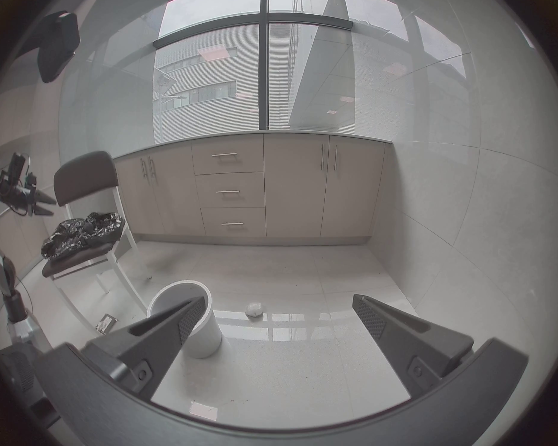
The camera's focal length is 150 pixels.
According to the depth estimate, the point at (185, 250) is 110.2 cm from the camera.
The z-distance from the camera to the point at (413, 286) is 62.4 cm.
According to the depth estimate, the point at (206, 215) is 100.6 cm from the camera.
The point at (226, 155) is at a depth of 82.9 cm.
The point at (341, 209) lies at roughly 97.6 cm from the camera.
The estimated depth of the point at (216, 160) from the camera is 84.6 cm.
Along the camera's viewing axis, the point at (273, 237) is 108.1 cm out.
